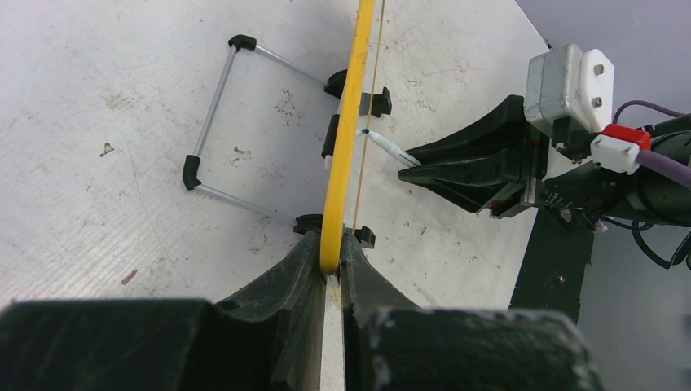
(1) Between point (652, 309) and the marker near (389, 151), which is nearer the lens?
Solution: The marker near (389, 151) is closer.
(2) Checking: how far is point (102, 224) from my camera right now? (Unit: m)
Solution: 0.240 metres from the camera.
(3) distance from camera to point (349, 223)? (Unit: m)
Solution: Around 0.341 metres.
